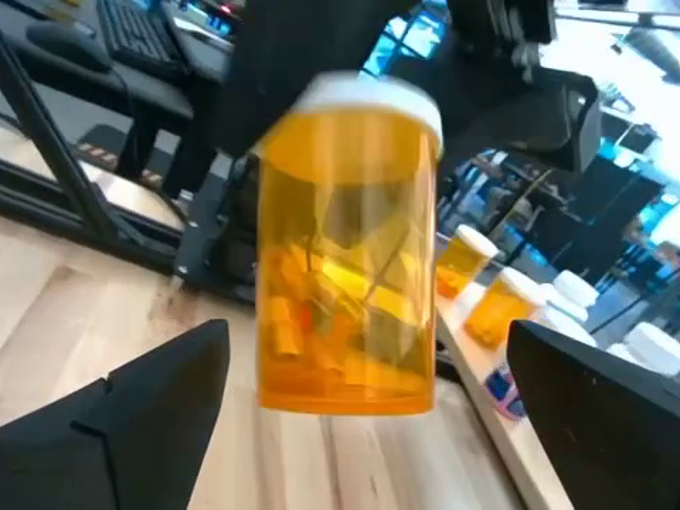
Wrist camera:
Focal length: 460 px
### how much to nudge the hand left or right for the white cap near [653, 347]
right: 10.2 in

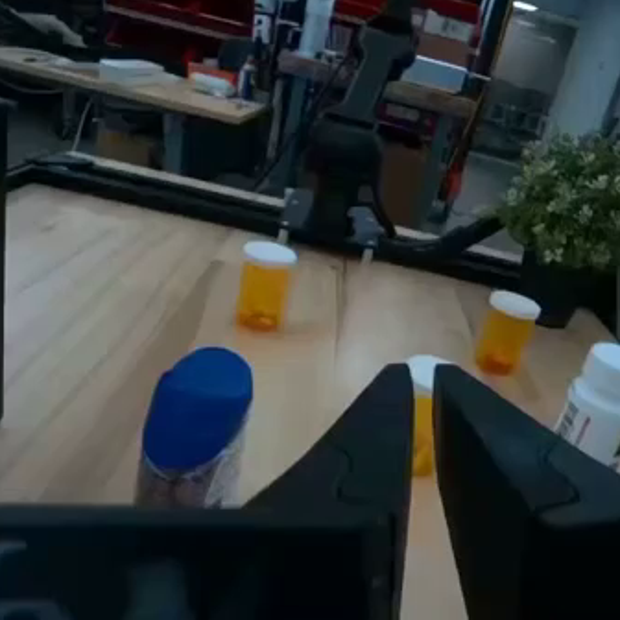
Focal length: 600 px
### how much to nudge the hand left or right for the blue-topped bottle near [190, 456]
left: 3.5 in

